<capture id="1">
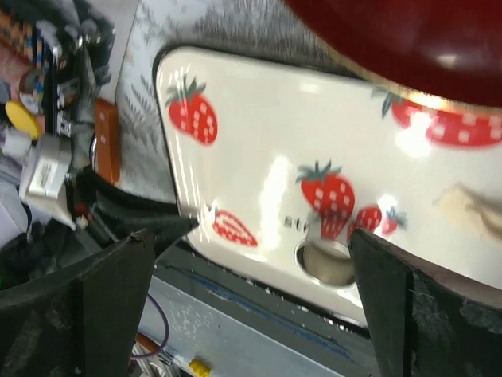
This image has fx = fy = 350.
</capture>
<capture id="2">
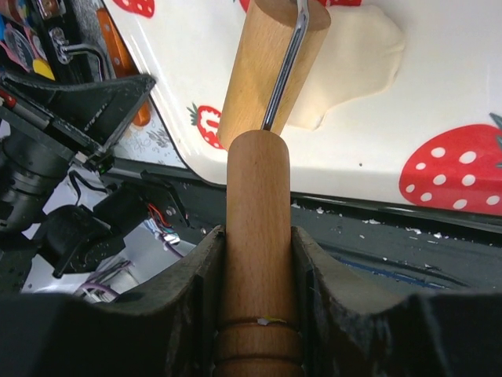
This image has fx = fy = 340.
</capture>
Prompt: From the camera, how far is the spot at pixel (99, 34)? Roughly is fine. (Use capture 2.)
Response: Approximately 352 millimeters.

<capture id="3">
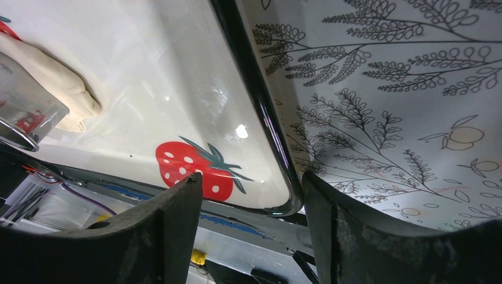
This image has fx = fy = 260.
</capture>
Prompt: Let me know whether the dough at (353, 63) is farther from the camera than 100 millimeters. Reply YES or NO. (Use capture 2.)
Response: YES

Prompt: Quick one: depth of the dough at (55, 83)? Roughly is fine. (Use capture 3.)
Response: Somewhere near 136 millimeters.

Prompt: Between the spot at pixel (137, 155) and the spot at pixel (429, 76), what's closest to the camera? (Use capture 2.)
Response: That would be the spot at pixel (429, 76).

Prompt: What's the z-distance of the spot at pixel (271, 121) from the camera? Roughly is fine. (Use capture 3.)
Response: Looks like 112 millimeters.

